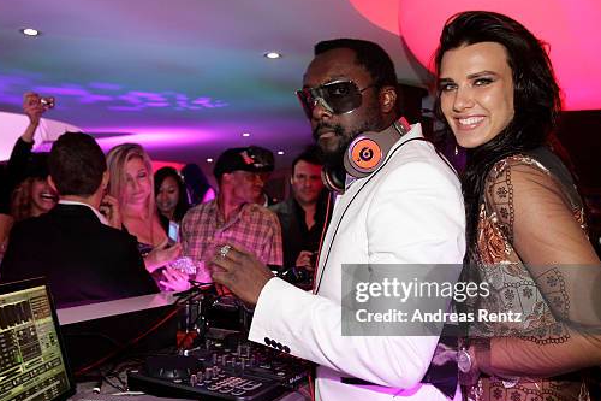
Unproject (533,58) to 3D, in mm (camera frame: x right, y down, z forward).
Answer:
(581, -354, 1453)

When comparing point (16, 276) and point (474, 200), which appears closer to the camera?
point (474, 200)

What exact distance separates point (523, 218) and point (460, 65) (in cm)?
45

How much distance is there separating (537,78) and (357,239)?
63 centimetres

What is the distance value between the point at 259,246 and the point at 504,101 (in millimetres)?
2777

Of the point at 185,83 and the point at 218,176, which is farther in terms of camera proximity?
the point at 185,83

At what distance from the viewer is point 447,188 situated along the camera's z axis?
1.19 meters

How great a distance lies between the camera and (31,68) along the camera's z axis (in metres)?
6.31

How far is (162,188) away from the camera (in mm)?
5649

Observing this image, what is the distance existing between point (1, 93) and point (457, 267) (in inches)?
312

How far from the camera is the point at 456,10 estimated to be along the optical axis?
2.40 m

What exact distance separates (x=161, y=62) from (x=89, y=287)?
4351 millimetres

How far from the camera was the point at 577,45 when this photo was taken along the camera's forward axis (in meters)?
2.23

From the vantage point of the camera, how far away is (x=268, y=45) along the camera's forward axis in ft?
18.4

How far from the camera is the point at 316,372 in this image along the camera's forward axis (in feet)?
4.79

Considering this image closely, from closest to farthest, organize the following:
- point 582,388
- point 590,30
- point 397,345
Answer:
point 397,345 → point 582,388 → point 590,30

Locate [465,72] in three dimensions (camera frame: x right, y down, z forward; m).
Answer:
(0.42, -0.32, 1.47)

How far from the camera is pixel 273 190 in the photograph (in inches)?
814

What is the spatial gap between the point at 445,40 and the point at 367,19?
342 centimetres

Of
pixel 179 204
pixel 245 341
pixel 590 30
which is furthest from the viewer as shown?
pixel 179 204

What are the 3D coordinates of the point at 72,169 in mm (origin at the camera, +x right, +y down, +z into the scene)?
(-983, -135, 2399)

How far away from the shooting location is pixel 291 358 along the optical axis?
1.65 metres

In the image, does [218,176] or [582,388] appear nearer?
[582,388]
